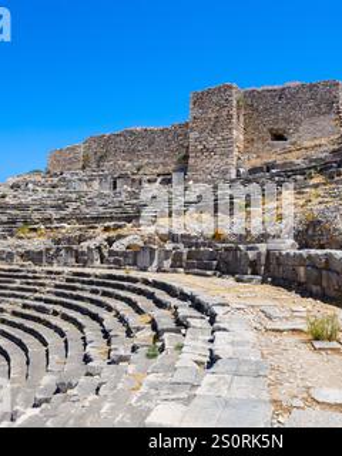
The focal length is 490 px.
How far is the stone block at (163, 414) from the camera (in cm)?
293.3
